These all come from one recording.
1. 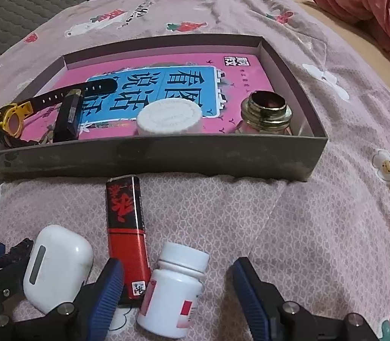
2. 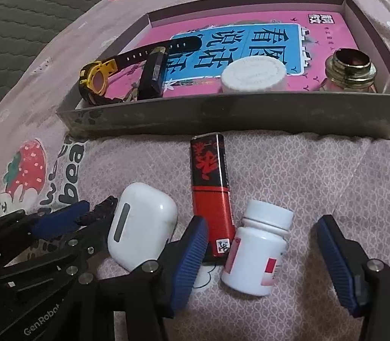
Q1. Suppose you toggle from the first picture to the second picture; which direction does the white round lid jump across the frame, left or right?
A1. Right

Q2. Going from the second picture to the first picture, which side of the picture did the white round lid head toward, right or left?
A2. Left

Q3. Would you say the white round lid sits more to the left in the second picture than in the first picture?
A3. No

